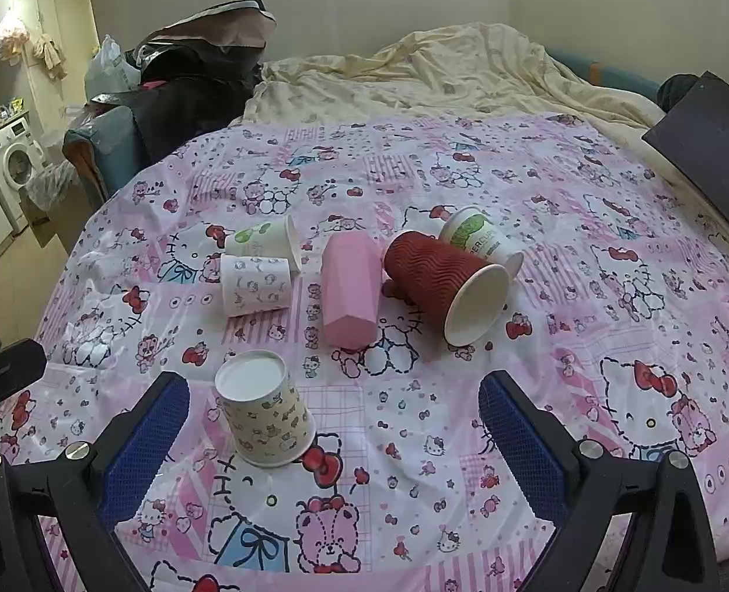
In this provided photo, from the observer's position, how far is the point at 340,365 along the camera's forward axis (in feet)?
1.095

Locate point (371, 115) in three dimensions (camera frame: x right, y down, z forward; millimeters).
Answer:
(27, -508, 929)

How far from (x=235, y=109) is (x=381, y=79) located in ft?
1.914

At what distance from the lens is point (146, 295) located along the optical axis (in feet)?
1.306

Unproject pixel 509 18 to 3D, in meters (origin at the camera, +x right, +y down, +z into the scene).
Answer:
(0.765, -1.349, 1.287)

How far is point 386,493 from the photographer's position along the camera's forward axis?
235mm

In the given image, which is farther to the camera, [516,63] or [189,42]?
[516,63]

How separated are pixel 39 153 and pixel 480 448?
10.829 feet

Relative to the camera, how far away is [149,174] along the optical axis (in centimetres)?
53.9

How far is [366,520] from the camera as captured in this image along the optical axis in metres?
0.217

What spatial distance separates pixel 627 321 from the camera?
320mm

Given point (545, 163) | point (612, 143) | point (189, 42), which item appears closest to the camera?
point (545, 163)

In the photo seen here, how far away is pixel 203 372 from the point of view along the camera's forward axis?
0.320 m

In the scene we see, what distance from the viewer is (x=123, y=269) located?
41.6 centimetres

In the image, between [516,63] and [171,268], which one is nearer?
[171,268]

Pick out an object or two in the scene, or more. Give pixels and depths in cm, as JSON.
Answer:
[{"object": "white Hello Kitty cup", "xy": [255, 285], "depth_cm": 34.6}, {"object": "red ribbed cup", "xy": [444, 285], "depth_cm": 31.5}, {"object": "green-label cup", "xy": [478, 238], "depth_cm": 36.5}, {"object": "pink faceted cup", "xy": [351, 287], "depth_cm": 33.8}, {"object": "cream patterned paper cup", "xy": [265, 414], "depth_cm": 22.7}, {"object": "pink Hello Kitty sheet", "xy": [581, 293], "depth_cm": 35.8}]

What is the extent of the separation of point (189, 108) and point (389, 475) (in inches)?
42.39

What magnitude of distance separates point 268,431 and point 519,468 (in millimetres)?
191
